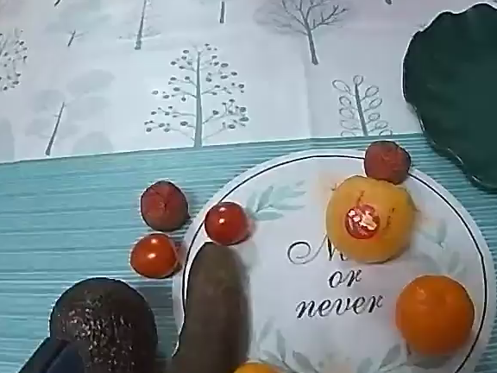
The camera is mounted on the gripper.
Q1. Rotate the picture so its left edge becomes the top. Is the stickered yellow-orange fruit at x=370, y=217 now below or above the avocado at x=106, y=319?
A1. below

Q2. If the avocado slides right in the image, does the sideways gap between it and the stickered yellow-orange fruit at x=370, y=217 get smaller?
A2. yes

